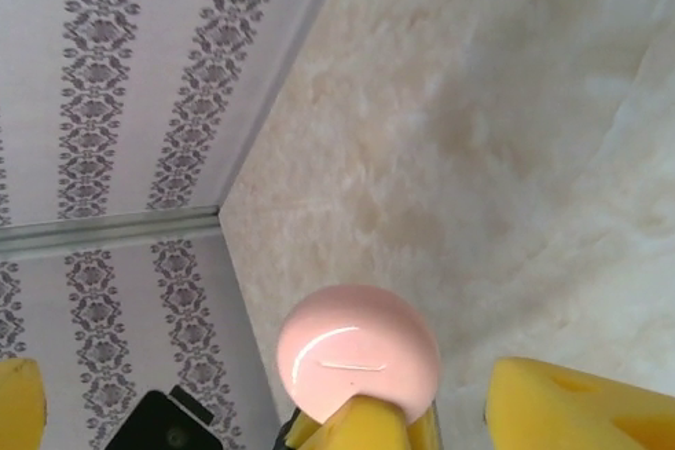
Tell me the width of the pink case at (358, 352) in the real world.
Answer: 3.2 cm or so.
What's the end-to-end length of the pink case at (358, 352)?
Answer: About 4.7 cm, I think.
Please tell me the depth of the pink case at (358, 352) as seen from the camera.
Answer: Around 15.3 cm.
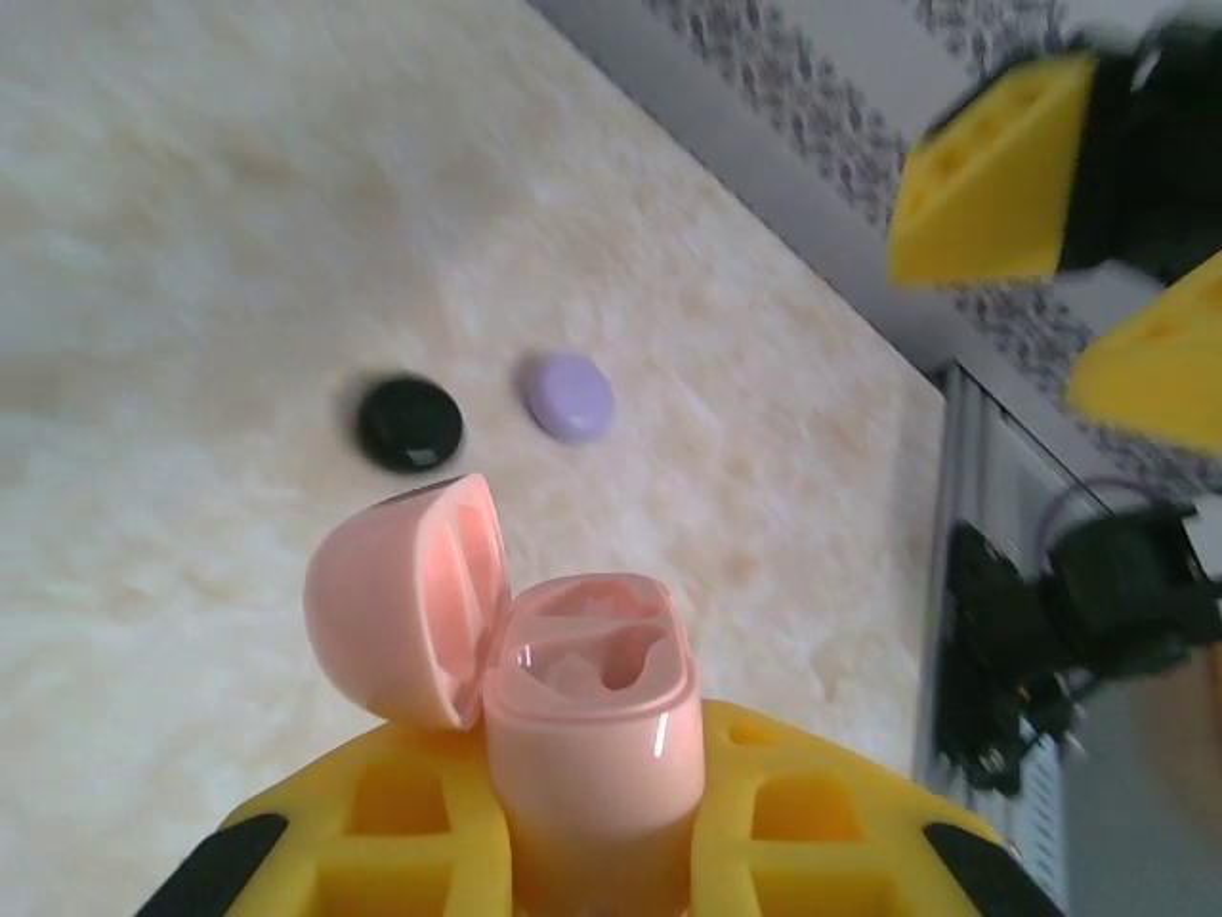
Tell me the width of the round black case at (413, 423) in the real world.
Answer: 4.7 cm or so.
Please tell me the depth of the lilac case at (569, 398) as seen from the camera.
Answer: Around 39.1 cm.
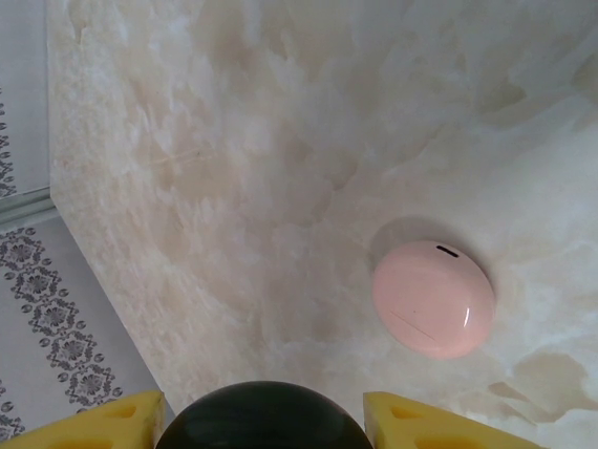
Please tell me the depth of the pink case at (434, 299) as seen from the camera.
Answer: Around 15.6 cm.
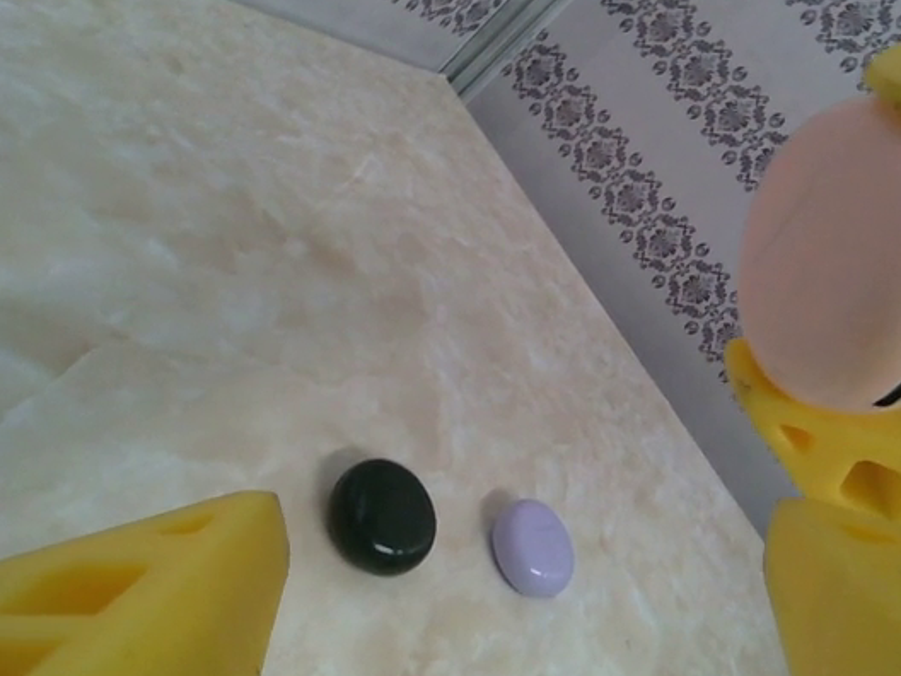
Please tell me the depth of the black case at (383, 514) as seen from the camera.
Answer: Around 27.5 cm.
